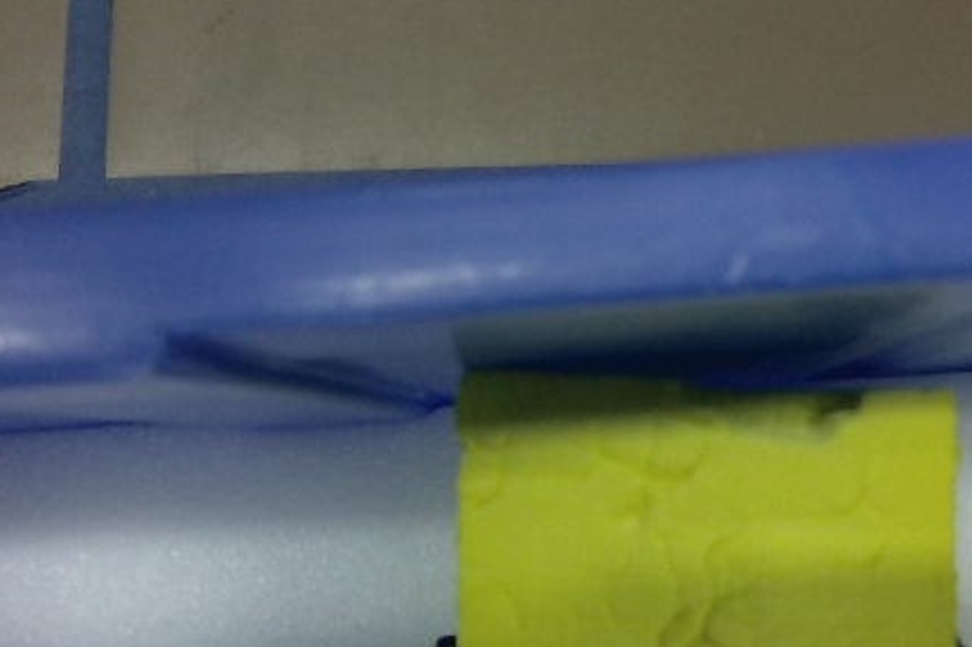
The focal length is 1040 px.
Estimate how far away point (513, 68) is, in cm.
22.8
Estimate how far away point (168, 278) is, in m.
0.085
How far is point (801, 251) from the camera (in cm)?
8.6
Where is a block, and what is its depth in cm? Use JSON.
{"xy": [704, 616], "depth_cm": 12.5}
